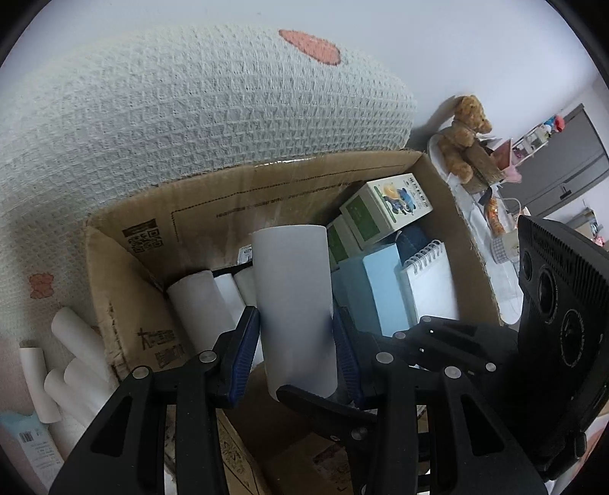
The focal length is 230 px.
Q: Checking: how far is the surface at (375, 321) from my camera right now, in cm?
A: About 18.7 cm.
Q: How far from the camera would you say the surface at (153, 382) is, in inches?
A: About 2.6 in.
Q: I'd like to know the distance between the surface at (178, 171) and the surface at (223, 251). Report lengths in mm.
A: About 77 mm.
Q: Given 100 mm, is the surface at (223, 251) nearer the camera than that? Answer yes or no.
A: No.
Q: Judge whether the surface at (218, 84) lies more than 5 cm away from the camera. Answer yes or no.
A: Yes.
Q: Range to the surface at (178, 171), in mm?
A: About 125 mm.
